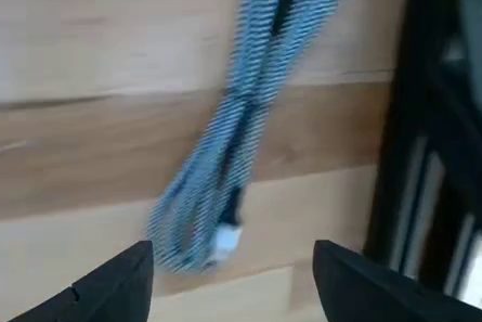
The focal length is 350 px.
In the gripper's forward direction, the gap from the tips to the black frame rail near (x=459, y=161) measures 64 millimetres.
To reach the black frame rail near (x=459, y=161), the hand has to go right.
